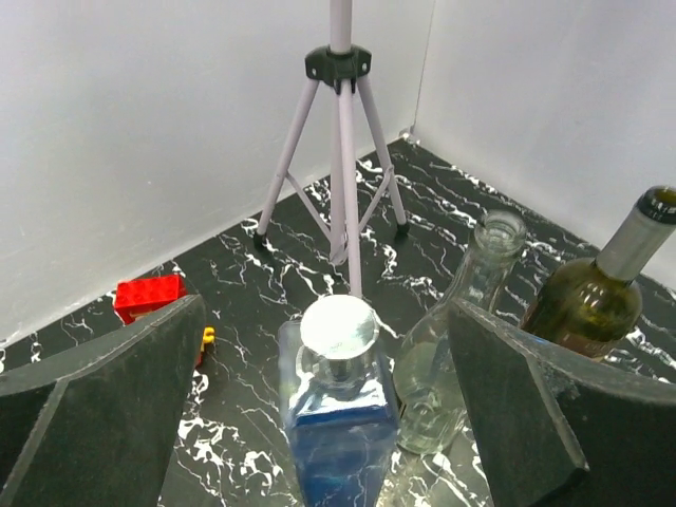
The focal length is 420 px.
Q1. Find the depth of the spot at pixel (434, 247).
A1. 63.5cm.

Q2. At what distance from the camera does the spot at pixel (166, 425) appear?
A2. 11.6cm.

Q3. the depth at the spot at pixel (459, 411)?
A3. 36.3cm.

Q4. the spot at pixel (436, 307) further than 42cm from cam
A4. Nope.

